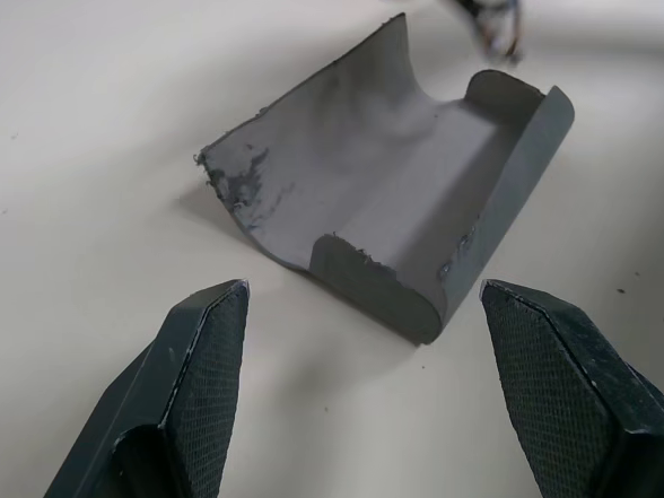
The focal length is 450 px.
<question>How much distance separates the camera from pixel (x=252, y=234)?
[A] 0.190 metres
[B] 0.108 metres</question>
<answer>[A] 0.190 metres</answer>
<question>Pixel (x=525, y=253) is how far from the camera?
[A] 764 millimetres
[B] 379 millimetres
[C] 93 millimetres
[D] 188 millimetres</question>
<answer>[D] 188 millimetres</answer>
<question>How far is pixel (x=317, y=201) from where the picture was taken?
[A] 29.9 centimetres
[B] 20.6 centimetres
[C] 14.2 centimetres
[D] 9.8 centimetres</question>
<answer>[B] 20.6 centimetres</answer>
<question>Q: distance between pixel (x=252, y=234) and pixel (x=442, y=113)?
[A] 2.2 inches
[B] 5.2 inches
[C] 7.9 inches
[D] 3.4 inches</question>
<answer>[B] 5.2 inches</answer>
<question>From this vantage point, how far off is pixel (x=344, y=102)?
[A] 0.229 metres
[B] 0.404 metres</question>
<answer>[A] 0.229 metres</answer>
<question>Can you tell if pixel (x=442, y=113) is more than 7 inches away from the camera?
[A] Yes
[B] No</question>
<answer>[A] Yes</answer>
